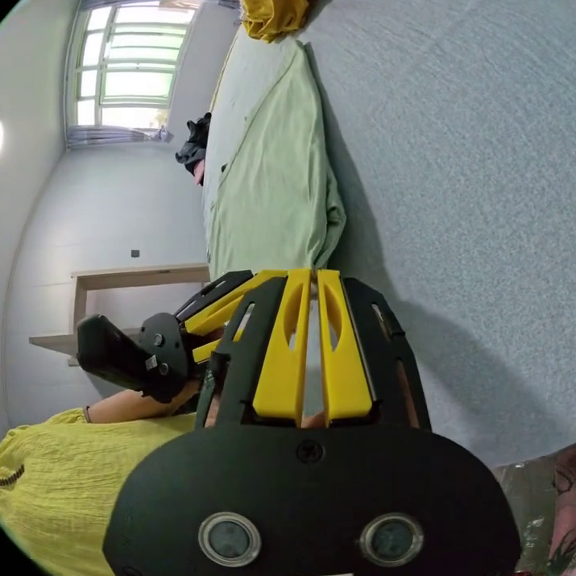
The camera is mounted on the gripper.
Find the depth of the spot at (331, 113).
Roughly 22.0 cm
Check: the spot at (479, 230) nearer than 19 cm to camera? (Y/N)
Y
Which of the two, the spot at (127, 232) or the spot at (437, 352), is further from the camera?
The spot at (127, 232)
